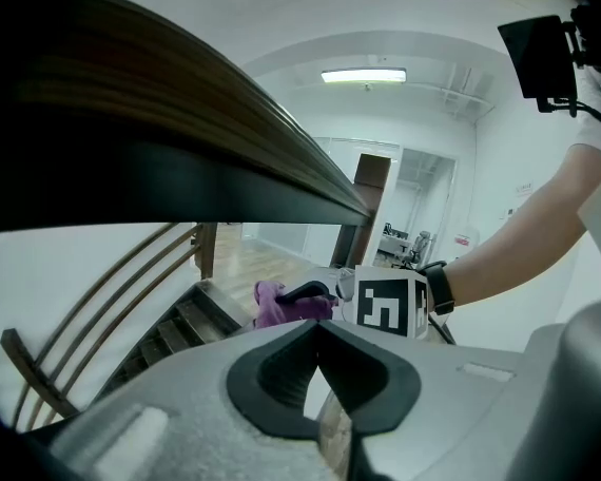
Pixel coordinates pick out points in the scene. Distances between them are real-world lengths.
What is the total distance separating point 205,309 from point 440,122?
397.3cm

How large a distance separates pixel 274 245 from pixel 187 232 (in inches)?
86.07

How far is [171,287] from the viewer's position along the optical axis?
1.29 metres

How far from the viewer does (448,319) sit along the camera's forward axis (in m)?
1.30

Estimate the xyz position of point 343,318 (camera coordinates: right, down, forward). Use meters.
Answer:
(0.052, 0.098, 0.183)

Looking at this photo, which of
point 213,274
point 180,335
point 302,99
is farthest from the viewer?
point 302,99

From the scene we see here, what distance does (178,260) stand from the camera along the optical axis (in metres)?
1.33

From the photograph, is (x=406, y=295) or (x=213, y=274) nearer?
(x=406, y=295)

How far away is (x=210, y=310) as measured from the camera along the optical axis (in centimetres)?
128.4

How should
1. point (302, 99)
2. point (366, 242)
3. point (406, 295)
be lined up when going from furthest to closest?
point (302, 99) → point (366, 242) → point (406, 295)

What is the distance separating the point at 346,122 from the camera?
2427 millimetres

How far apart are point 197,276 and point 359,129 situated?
10.578 feet

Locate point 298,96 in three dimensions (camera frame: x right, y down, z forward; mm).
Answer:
(-94, -3174, 2820)

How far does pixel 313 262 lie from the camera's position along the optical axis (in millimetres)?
3003

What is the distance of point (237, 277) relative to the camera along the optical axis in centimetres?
177.7

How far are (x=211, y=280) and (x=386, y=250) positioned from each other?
551.2 centimetres

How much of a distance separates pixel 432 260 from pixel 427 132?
201.5cm

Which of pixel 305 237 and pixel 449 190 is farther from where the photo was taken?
pixel 305 237

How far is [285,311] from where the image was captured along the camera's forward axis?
0.750 feet

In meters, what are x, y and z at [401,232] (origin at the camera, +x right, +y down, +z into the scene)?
(3.342, -0.274, 4.706)

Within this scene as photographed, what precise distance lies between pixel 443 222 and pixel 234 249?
10.911 feet

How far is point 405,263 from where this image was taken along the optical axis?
3.61 metres

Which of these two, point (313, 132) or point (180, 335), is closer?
point (180, 335)
